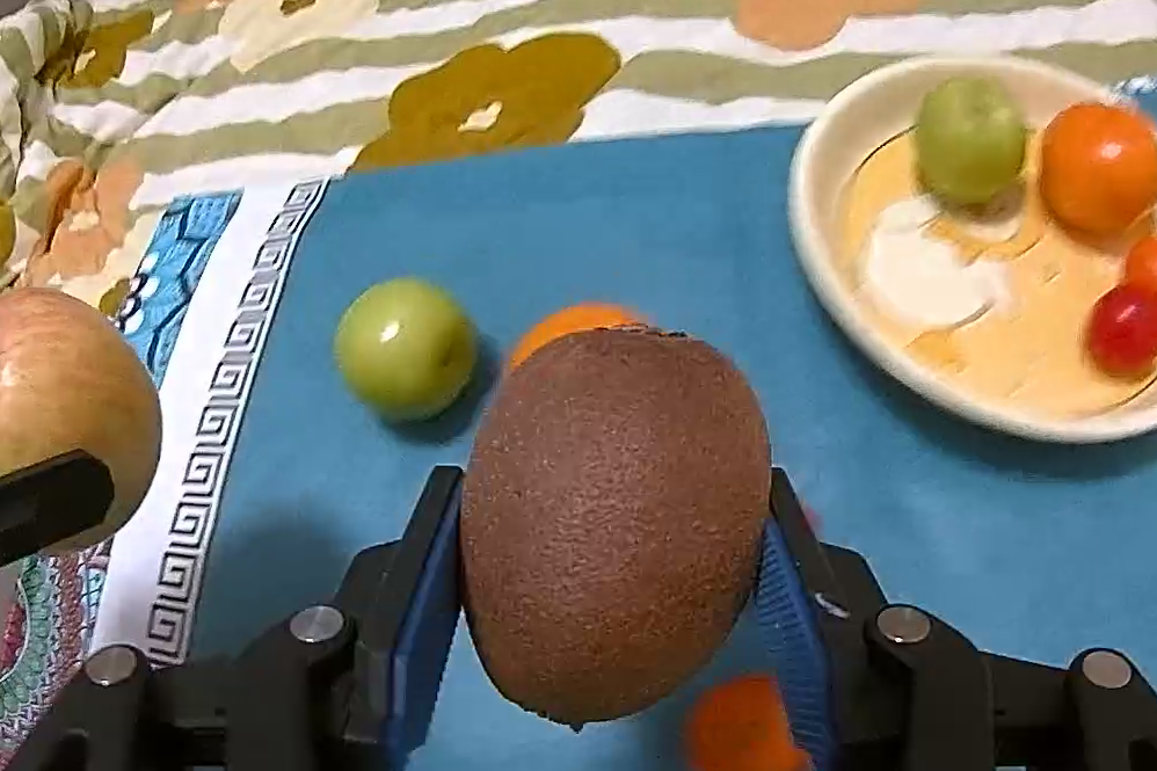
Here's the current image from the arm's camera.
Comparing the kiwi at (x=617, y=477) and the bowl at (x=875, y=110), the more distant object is the bowl.
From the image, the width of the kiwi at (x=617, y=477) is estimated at 4 centimeters.
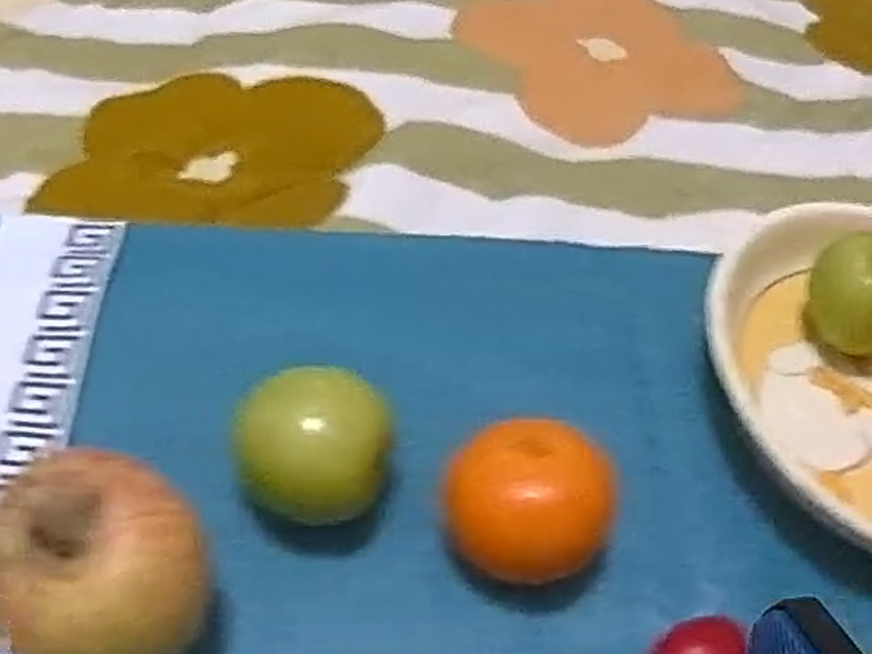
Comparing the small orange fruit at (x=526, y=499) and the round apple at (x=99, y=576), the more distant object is the small orange fruit.
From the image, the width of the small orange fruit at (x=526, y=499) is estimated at 6 centimeters.
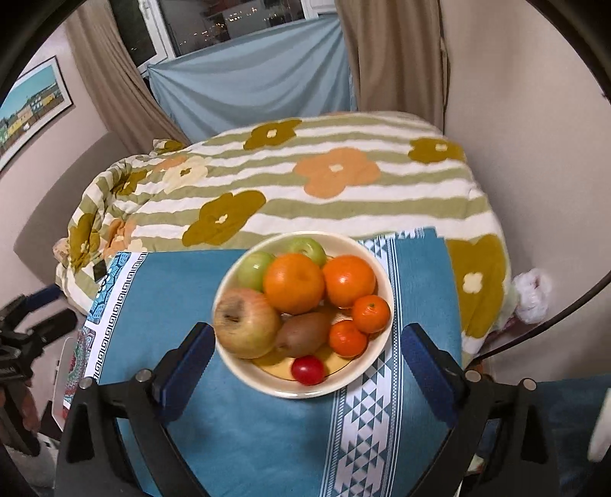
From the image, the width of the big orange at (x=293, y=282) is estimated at 6 centimeters.
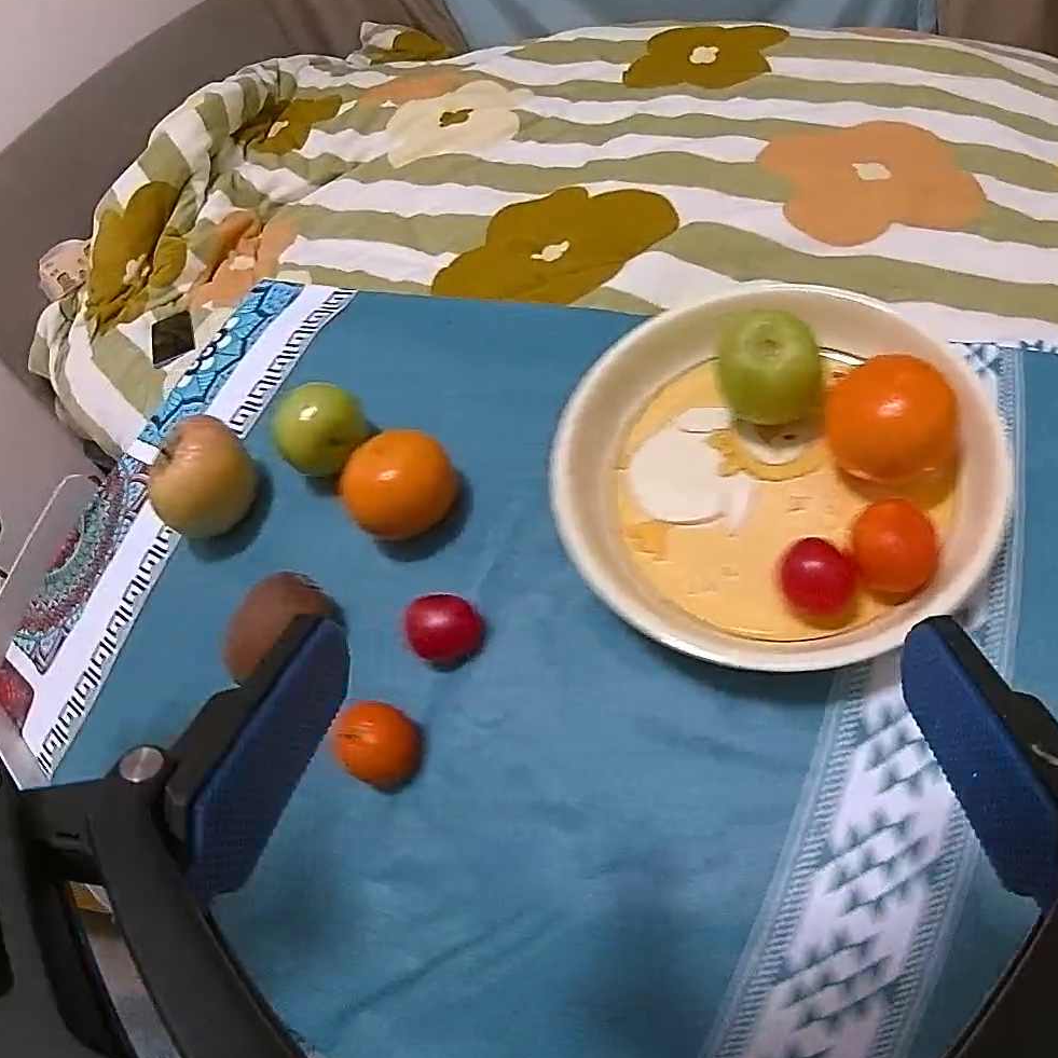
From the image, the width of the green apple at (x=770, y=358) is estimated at 5 centimeters.
